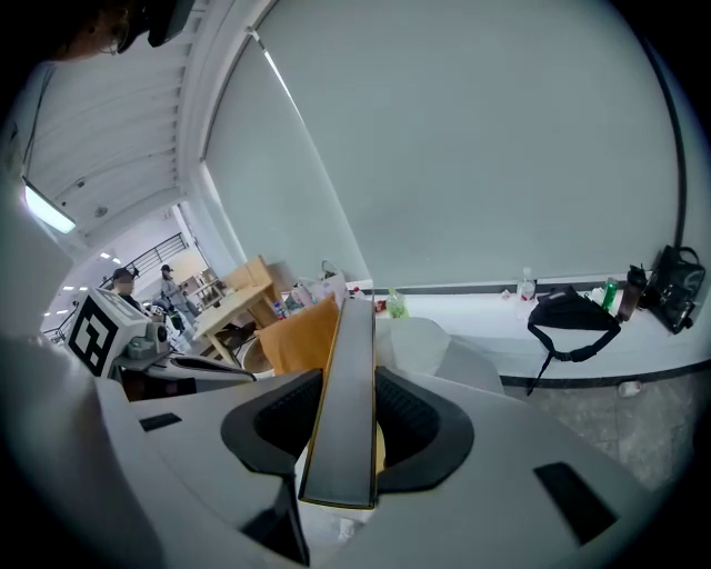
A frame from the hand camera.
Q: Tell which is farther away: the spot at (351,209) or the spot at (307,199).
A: I think the spot at (307,199).
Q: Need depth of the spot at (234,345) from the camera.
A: I'd say 151.1 centimetres.
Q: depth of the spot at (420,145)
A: It's 53.0 centimetres away.
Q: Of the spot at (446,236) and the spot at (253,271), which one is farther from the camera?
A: The spot at (253,271) is further away.
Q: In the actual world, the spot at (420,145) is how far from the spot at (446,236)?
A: I get 39.7 centimetres.
